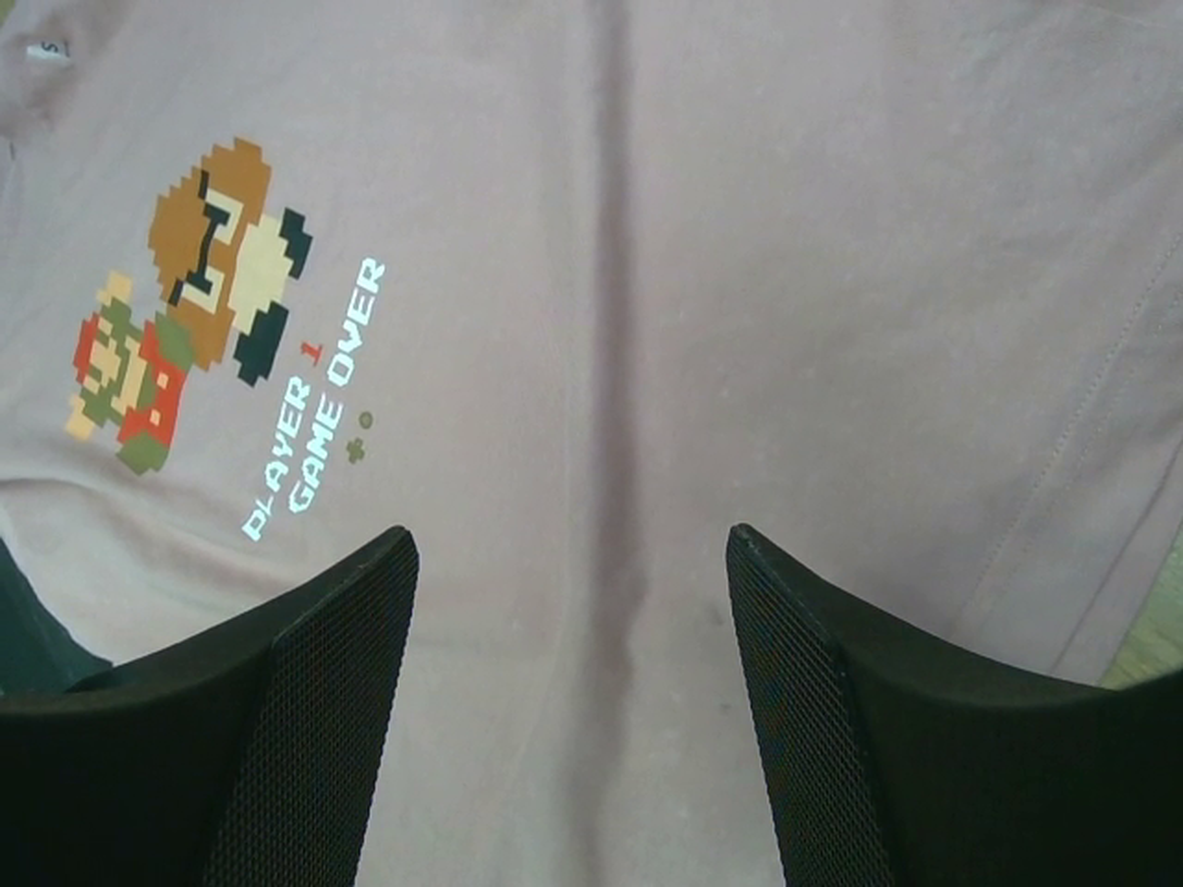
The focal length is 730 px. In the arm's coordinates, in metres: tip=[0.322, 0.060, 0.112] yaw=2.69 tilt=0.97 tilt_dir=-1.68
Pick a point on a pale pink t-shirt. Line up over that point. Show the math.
Pale pink t-shirt: pixel (568, 287)
Where the gripper would land: (712, 511)
Gap right in the image ≈ -0.050 m
Gap up in the image ≈ 0.079 m
Image right, in the arm's axes = (cos(yaw), sin(yaw)) = (cos(2.69), sin(2.69)) = (-0.900, 0.436)
Image up, in the arm's axes = (-sin(yaw), cos(yaw)) = (-0.436, -0.900)
Move = gap right · image right + gap up · image up = -0.050 · (-0.900, 0.436) + 0.079 · (-0.436, -0.900) = (0.011, -0.093) m
Target = tip + move = (0.322, 0.060) + (0.011, -0.093) = (0.333, -0.033) m
Distance to move = √(0.011² + (-0.093)²) = 0.094 m
Lined up already (within 0.02 m)? 0.094 ≥ 0.02, so no
